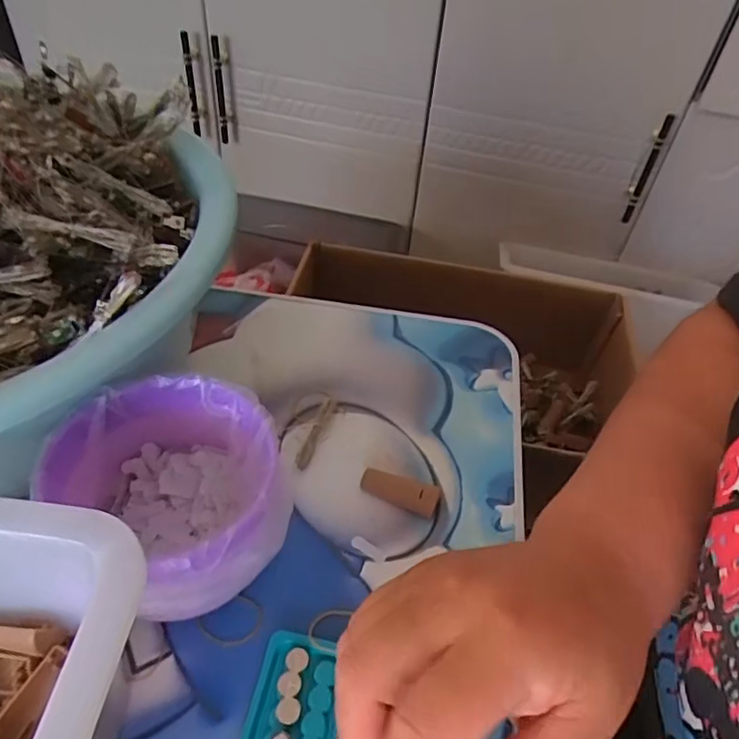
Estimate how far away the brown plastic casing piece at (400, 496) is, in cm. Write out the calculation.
Edges: (362, 476), (438, 505)
Actual size ≈ 5.2 cm
Size in pixels = √((438 - 362)² + (505 - 476)²) = 81 px
Focal length ≈ 580 px
Distance = focal length · actual size / size in pixels = 580 · 5.2 / 81 = 37.2 cm
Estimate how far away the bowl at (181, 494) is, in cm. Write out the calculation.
Edges: (87, 402), (250, 582)
Actual size ≈ 12.9 cm
Size in pixels = √((250 - 87)² + (582 - 402)²) = 243 px
Distance = focal length · actual size / size in pixels = 580 · 12.9 / 243 = 30.8 cm
